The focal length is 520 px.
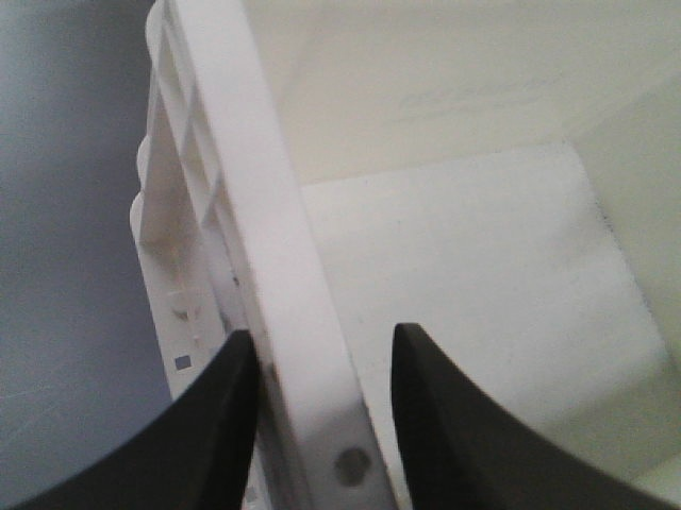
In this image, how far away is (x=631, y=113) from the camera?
397mm

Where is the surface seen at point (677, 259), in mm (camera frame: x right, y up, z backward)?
(263, -21, -396)

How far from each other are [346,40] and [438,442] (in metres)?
0.18

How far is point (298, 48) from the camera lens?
0.21 m

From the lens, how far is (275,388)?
8.9 cm

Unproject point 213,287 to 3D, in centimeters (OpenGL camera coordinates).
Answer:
(-3.7, -1.8, -17.0)

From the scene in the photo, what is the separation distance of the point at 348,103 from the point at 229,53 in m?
0.17

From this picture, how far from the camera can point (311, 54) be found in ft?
0.72

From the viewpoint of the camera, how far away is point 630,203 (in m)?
0.42

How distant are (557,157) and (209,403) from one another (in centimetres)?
42.2

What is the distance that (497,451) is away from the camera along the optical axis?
0.225 feet

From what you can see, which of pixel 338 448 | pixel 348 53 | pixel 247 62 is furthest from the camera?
pixel 348 53

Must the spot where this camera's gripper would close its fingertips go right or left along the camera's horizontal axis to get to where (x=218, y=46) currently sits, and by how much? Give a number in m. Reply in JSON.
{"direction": "left", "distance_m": 0.023}

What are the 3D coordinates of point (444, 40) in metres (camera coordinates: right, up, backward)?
(0.055, 0.090, -0.248)

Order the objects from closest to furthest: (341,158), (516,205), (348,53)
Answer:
1. (348,53)
2. (341,158)
3. (516,205)

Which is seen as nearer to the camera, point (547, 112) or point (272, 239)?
point (272, 239)

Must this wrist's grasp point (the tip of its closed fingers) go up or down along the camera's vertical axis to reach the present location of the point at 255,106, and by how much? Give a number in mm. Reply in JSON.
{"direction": "up", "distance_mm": 56}

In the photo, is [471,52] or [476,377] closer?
[471,52]

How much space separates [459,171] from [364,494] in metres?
0.36

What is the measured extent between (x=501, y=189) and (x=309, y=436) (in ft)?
1.20

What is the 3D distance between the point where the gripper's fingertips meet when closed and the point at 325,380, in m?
0.03

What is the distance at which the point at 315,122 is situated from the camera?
281 millimetres

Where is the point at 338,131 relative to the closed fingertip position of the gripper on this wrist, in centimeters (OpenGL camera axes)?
(0.6, 8.8, -17.9)

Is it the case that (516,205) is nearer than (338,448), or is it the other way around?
(338,448)

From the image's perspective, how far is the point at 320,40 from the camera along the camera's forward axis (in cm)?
21.4

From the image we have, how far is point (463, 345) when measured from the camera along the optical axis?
1.154 ft

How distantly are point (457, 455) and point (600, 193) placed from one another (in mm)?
425
